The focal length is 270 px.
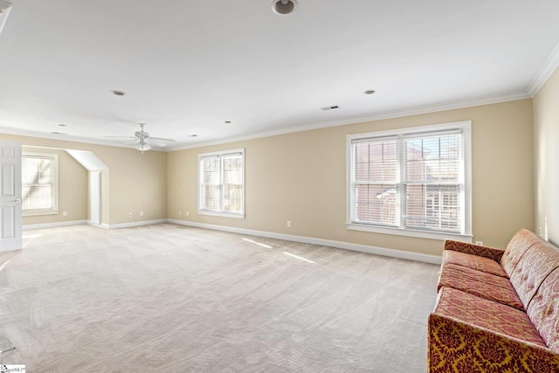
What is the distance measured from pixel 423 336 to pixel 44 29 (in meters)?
4.02

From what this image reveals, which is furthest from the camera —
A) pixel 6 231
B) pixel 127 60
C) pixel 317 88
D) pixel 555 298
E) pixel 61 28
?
pixel 6 231

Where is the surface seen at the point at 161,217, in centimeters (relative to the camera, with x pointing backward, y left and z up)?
(-888, 393, -101)

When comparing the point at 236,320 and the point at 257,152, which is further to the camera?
the point at 257,152

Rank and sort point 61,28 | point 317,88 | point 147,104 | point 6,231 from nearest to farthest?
1. point 61,28
2. point 317,88
3. point 147,104
4. point 6,231

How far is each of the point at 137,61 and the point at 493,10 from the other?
3139 millimetres

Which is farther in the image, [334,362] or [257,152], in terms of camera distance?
[257,152]

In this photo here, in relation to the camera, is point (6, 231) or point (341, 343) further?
point (6, 231)

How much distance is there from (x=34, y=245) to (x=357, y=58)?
6.88 metres

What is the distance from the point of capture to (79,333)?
2.28 metres

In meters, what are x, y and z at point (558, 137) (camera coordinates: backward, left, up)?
(-2.76, -2.88, 0.50)

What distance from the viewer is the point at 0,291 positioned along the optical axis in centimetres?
315

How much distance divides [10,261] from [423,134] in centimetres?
703

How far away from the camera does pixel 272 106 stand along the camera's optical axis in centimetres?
432

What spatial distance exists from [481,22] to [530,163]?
2558 mm

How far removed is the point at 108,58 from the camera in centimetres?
270

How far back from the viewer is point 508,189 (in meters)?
3.77

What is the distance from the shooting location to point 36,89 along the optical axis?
139 inches

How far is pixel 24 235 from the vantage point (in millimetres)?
6516

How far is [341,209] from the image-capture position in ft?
17.2

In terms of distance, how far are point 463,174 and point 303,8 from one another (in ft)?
11.7

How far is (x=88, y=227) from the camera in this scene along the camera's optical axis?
25.7 ft

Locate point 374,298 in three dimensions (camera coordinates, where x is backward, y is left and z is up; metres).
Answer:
(-3.01, -1.07, -1.26)
